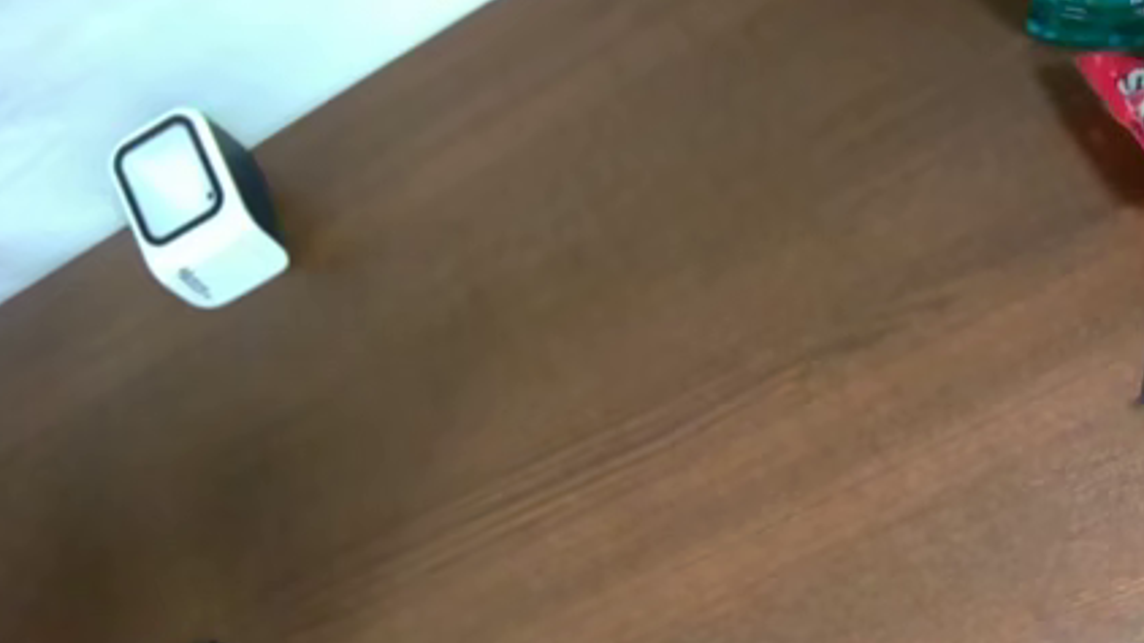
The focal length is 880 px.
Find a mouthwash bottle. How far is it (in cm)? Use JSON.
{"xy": [1093, 1], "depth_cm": 50.3}
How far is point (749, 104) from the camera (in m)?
0.618
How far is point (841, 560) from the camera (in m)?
0.498
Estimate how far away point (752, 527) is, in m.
0.518
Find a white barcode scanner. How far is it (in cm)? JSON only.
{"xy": [191, 183], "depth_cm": 64.8}
